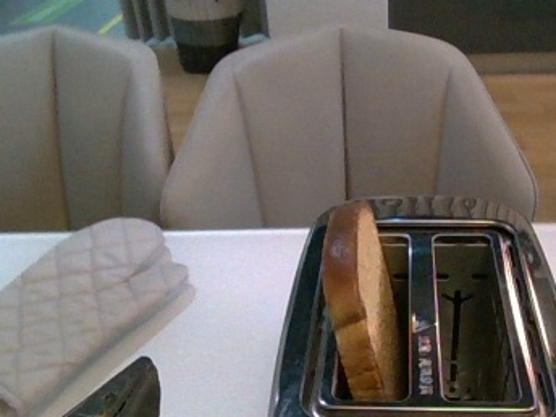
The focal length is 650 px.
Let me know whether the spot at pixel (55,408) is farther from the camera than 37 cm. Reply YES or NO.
YES

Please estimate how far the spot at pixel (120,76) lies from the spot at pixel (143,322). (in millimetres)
435 mm

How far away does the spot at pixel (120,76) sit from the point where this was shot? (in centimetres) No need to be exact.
96 cm

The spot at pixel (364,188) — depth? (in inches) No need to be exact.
37 in

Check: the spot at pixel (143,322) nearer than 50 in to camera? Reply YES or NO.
YES

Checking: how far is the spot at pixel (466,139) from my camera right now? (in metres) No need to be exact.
0.87 m

